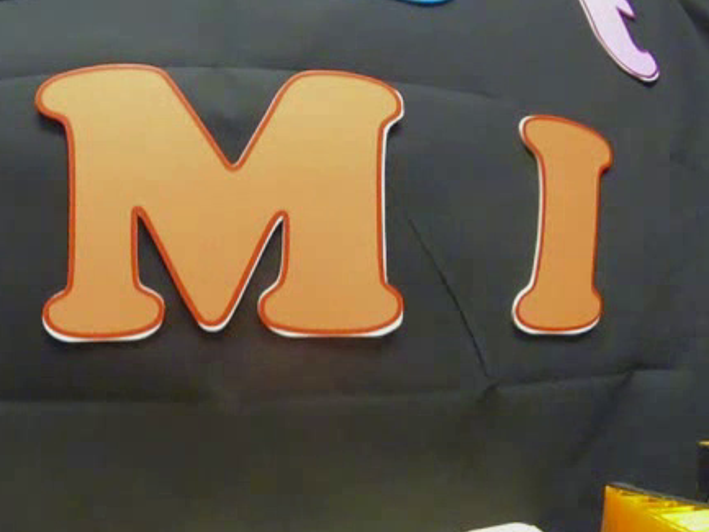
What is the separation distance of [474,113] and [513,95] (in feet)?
0.182

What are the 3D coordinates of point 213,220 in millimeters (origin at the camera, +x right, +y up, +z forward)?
(-123, 49, 460)

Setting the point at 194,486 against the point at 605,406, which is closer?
the point at 194,486

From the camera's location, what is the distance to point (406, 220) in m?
0.535

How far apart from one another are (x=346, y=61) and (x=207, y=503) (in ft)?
1.813

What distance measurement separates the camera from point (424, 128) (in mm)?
519

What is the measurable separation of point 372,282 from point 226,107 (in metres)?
0.232

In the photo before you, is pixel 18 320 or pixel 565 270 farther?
pixel 565 270

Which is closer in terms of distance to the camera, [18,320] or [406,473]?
[18,320]

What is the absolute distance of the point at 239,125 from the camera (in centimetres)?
46.7

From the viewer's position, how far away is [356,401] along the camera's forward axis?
1.772 ft

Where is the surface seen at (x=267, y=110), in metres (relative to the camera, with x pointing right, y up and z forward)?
(-0.069, 0.167, 0.473)

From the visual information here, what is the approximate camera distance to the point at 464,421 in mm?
575

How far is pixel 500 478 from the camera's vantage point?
2.026ft

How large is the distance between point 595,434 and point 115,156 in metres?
0.704

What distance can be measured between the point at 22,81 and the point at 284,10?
271mm

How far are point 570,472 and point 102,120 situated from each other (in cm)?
75.7

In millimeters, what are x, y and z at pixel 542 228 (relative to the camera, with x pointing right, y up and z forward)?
(201, 54, 532)

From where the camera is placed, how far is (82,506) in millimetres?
442

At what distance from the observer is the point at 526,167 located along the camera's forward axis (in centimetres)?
52.5

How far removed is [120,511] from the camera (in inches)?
18.14
